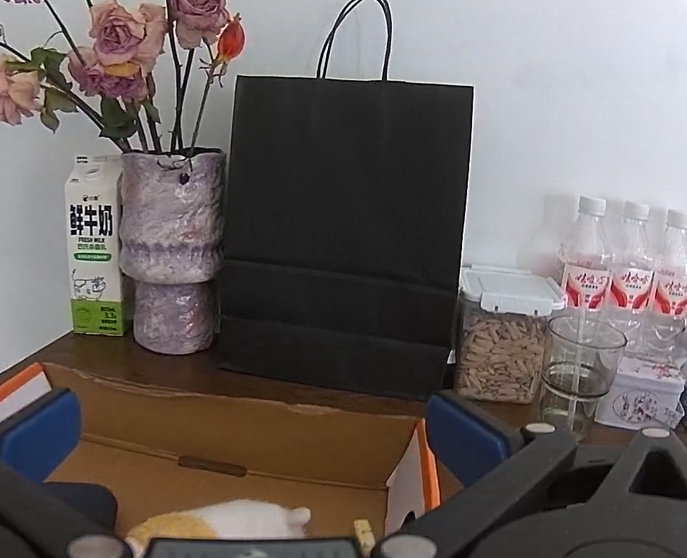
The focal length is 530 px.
Q: Need to know if the spot at (680, 134) is further from the camera than the spot at (13, 308). Reply YES or NO.
A: NO
Q: Seen from the camera, which is farther off, the spot at (25, 51) or the spot at (446, 514)? Reply in plain English.
A: Between the spot at (446, 514) and the spot at (25, 51), the one that lies farther from the camera is the spot at (25, 51).
Q: From the spot at (680, 134), how far is the spot at (446, 514)? Reply in plain English.
A: From the spot at (680, 134) to the spot at (446, 514) it is 0.676 m.
Q: Along the viewing direction, how far away is the spot at (498, 323)? Reply in plain English.
A: The spot at (498, 323) is at a depth of 0.547 m.
Q: Along the viewing direction, how far away is the spot at (318, 210)? Reply in plain English.
A: The distance between the lens and the spot at (318, 210) is 0.553 m.
Q: I'm wondering how far the spot at (13, 308) is from the spot at (25, 51). Reply in plain English.
A: The distance separating the spot at (25, 51) and the spot at (13, 308) is roughly 0.437 m.
Q: Looking at this photo, what's the depth of the spot at (558, 168)? Reply in plain English.
A: The spot at (558, 168) appears at a camera distance of 0.599 m.
Q: Judging from the image, how far is the spot at (558, 168) from the spot at (318, 210)? Reply in plain English.
A: The spot at (558, 168) and the spot at (318, 210) are 0.298 m apart.
